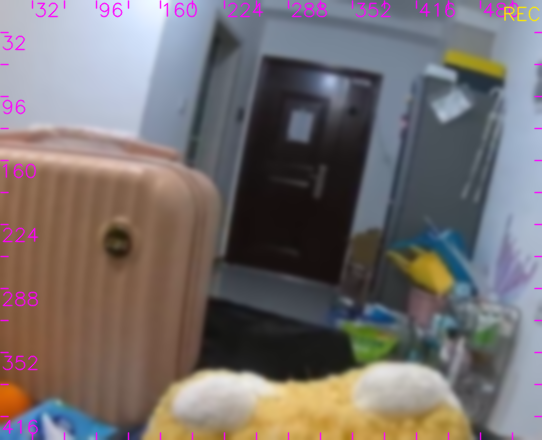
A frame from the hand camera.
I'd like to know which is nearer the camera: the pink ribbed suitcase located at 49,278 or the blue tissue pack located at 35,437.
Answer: The blue tissue pack.
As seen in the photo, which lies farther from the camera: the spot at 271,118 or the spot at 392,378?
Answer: The spot at 271,118.
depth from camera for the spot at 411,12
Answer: 13.0 feet.
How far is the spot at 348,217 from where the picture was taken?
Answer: 15.1 feet.
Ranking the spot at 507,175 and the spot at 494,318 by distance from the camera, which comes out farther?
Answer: The spot at 507,175.
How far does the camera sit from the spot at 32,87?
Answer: 8.8 feet.
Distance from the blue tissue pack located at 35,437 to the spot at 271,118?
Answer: 14.9 feet.
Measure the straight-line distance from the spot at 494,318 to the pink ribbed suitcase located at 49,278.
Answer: 5.8 feet.
